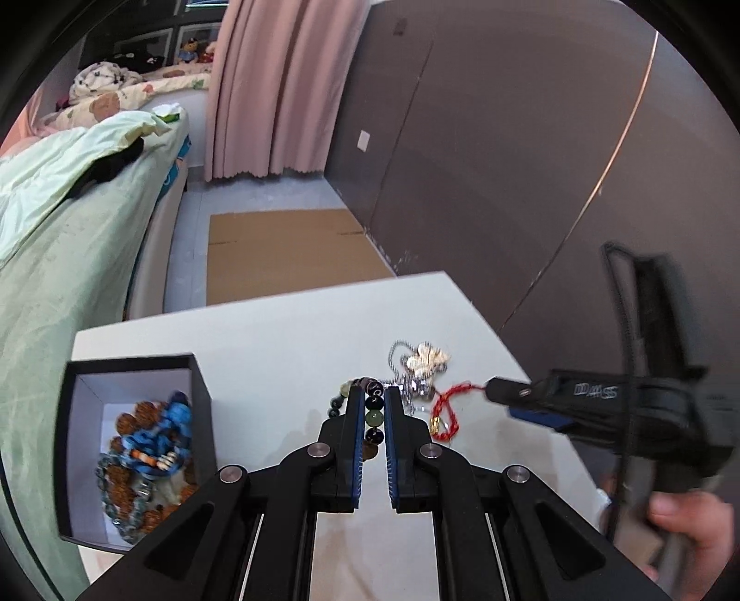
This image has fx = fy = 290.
Q1. From this vantage point, how far off is the gold butterfly pendant seen at (x=428, y=358) (millimeters)?
A1. 255 mm

Q2. From this vantage point, how far off is the dark wall seen at (x=508, y=162) (millimeters)?
A2. 559 mm

Q3. From this vantage point, how far off is the white table seen at (x=277, y=342) (millimeters)?
A3. 232 mm

Q4. From this vantage point, how far off is the point at (x=227, y=150) (millimeters)?
A4. 1116 mm

Q5. From this vantage point, how far off is the point at (x=396, y=418) (millimeters)?
A5. 89 mm

Q6. From this vantage point, how far off is the point at (x=251, y=186) (millimeters)?
A6. 1317 mm

